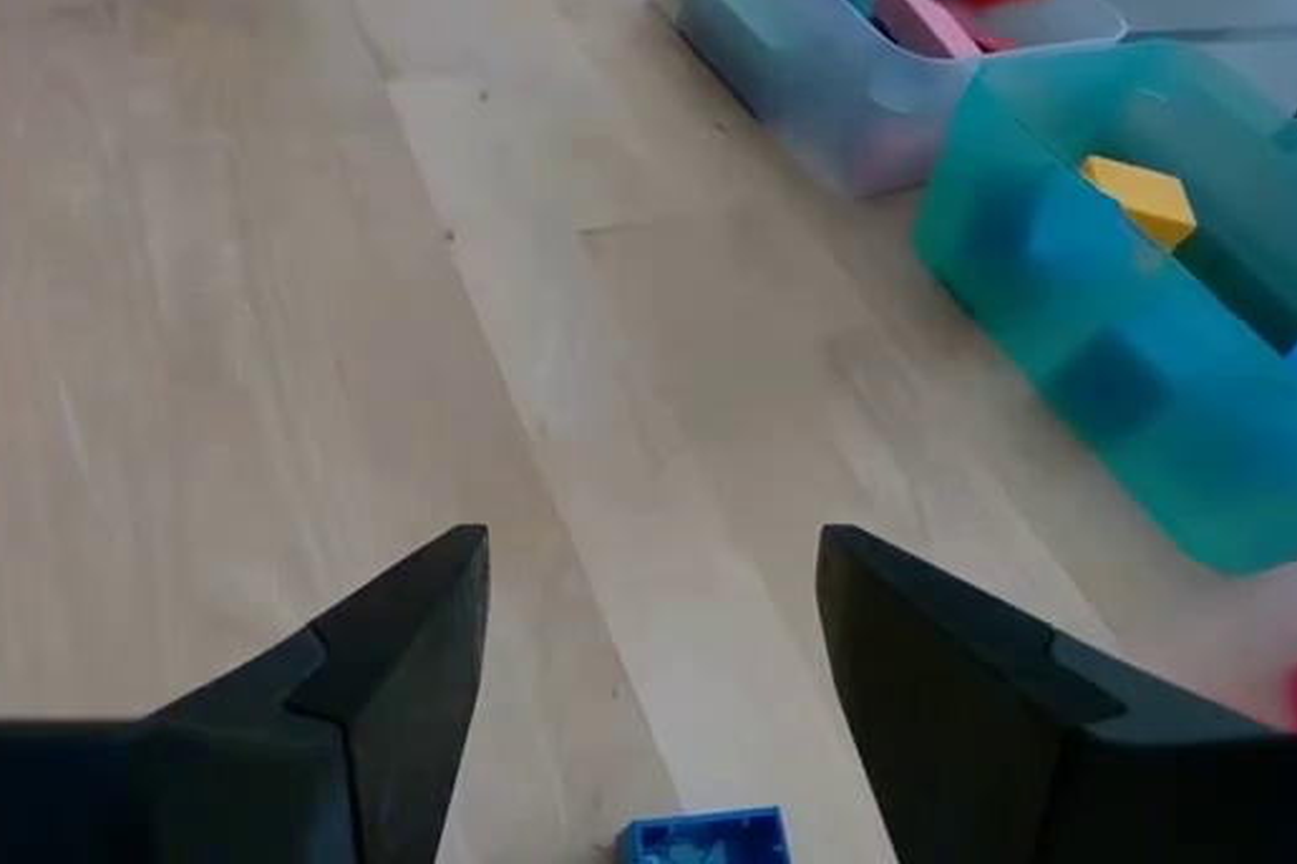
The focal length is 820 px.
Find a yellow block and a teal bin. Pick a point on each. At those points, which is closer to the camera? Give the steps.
Yellow block: pixel (1152, 195), depth ~ 31.5 cm
Teal bin: pixel (1144, 333), depth ~ 24.6 cm
Compare the depths: 24.6 < 31.5
Closer to the camera: teal bin
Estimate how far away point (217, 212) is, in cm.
27.0
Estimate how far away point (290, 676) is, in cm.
6.6
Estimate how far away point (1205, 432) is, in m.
0.24
